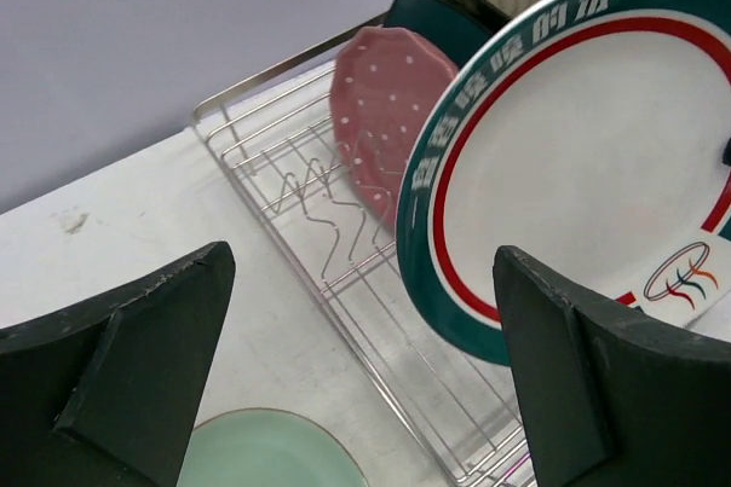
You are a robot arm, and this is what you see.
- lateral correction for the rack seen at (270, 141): left
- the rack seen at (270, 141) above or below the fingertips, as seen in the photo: above
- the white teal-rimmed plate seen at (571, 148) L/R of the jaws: right
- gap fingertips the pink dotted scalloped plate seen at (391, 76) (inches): 11.4
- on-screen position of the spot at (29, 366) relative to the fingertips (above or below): below
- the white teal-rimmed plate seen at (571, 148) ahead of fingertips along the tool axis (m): 0.078
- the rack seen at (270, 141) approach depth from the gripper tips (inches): 12.6
